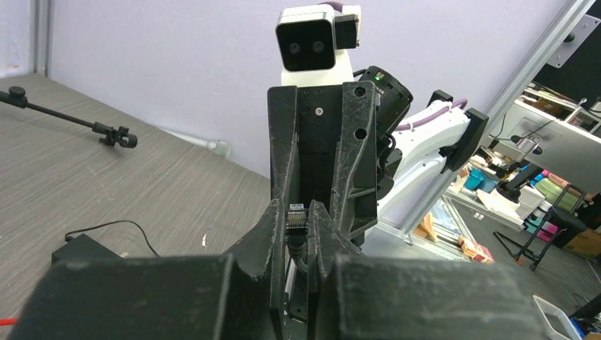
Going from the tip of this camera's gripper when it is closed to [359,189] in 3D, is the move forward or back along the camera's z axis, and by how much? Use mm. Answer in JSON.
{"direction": "forward", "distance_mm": 62}

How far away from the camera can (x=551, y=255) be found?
3784 millimetres

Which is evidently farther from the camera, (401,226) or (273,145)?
(401,226)

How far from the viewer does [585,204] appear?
12.487ft

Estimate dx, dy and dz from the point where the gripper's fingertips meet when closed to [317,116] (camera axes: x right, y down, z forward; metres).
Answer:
(0.015, -0.059, 0.076)

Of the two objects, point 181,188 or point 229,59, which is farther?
point 229,59

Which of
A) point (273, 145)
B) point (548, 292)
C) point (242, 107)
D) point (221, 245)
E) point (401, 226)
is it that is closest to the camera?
point (273, 145)

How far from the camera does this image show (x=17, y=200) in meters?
0.431

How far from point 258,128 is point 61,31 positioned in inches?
19.97

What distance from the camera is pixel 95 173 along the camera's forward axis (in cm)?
53.7

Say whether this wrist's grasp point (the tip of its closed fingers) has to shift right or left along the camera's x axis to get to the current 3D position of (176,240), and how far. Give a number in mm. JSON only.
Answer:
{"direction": "left", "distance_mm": 197}

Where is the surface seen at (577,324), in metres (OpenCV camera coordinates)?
(2.443, 1.344, 2.674)

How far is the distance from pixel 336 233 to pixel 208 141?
732mm

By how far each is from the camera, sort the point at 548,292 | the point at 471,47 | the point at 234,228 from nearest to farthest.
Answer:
the point at 234,228
the point at 471,47
the point at 548,292

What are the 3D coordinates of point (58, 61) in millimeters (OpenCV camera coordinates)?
(-591, -271, 740)

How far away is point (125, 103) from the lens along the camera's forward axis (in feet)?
2.530

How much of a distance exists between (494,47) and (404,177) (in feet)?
1.221

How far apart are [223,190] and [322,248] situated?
59.4cm

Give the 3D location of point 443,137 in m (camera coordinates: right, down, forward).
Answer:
(0.213, -0.051, 0.454)

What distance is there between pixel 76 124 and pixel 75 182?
19.1 cm

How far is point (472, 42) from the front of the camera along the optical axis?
62.0 cm

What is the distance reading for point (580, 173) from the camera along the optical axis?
0.844 m

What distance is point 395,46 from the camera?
25.11 inches

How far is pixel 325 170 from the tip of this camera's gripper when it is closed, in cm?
8.2

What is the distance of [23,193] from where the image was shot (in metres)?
0.443

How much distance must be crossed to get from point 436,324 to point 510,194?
4.884 feet

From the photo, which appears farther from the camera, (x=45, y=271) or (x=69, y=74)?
(x=69, y=74)
